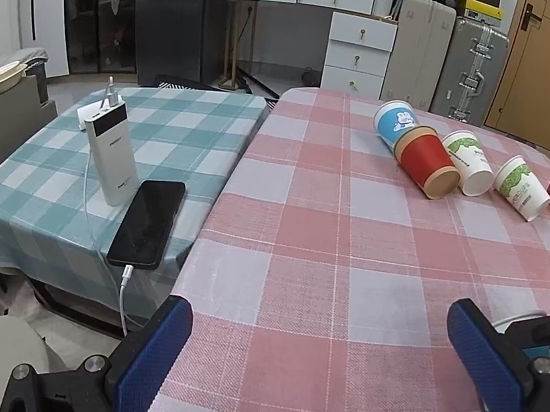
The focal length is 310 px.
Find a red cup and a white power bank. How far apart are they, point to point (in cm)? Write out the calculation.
Red cup: pixel (420, 150), depth ≈ 38.9 cm
White power bank: pixel (109, 145), depth ≈ 36.0 cm
Difference across the image ≈ 43.7 cm
Depth difference = 38.9 − 36.0 = 2.9 cm
Total distance = √(difference across the image² + depth difference²) = √(43.7² + 2.9²) = 43.8 cm
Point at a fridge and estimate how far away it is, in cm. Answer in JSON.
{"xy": [170, 13], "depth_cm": 138.4}
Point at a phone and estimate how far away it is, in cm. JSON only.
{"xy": [142, 235], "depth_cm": 36.6}
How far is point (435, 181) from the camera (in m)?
0.370
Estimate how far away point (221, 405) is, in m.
0.171
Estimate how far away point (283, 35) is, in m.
1.901
